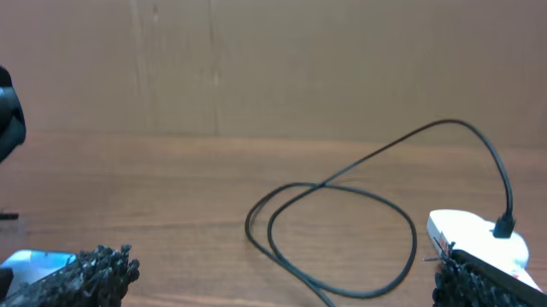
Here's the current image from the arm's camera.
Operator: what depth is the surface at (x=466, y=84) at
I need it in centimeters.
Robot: 55.2 cm.
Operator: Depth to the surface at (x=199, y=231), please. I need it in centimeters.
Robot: 38.9 cm.
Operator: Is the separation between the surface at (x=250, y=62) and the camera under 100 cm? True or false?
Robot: True.
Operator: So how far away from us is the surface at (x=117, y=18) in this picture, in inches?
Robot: 22.6 in.
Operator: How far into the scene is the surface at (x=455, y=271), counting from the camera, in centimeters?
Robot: 8.6 cm.
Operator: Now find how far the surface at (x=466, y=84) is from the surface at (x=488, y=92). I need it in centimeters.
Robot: 4.1 cm.
